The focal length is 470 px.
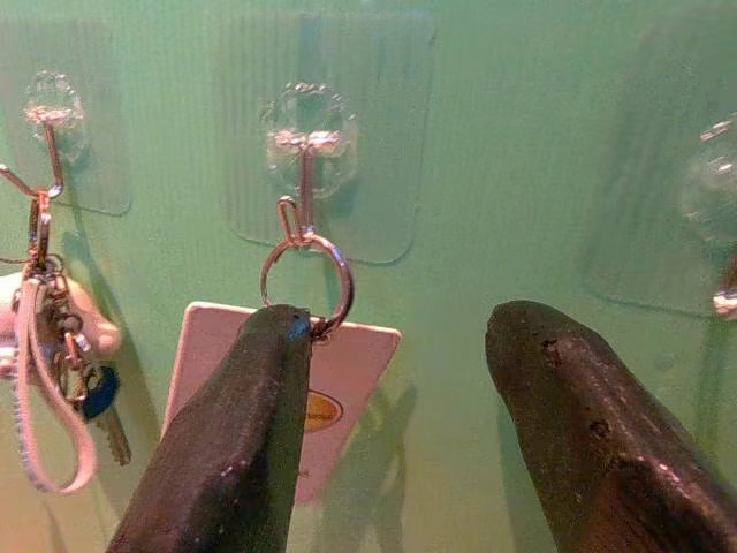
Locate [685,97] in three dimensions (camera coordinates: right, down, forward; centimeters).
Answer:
(6.0, -3.3, 8.9)

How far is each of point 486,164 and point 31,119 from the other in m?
0.15

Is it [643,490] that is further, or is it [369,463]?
[369,463]

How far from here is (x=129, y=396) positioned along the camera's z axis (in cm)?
18.7

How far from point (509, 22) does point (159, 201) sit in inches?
4.41

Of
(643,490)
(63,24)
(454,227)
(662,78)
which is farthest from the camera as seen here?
(63,24)

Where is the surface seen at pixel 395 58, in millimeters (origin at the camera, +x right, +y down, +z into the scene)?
(6, -48, 105)

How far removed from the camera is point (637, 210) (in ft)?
0.32

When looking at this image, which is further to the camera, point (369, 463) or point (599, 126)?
point (369, 463)

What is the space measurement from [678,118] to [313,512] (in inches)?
6.51

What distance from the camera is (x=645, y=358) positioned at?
0.11 metres

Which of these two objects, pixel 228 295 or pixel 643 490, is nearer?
pixel 643 490

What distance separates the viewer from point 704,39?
8.5cm

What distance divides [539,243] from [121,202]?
5.13 inches

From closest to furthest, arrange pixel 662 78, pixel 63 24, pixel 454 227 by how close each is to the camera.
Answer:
pixel 662 78, pixel 454 227, pixel 63 24

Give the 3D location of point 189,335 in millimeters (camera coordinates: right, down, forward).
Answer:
(-46, 16, 120)

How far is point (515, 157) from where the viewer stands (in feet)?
0.34

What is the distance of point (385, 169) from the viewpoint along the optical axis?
11.5 cm

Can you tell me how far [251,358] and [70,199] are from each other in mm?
128

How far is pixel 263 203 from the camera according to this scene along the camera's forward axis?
131 millimetres

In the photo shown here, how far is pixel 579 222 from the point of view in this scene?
4.10 inches

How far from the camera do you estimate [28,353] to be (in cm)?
14.2

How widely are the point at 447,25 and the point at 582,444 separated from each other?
0.278 ft
